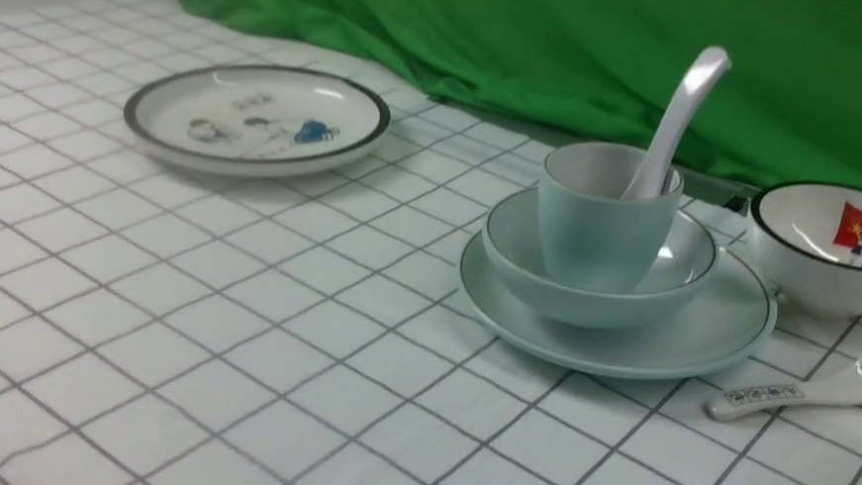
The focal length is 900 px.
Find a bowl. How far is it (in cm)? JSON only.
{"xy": [859, 246], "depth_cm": 56.4}
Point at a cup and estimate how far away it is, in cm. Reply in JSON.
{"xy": [605, 232], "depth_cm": 45.4}
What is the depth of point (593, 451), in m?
0.427
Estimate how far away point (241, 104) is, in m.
0.699
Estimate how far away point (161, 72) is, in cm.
76.1
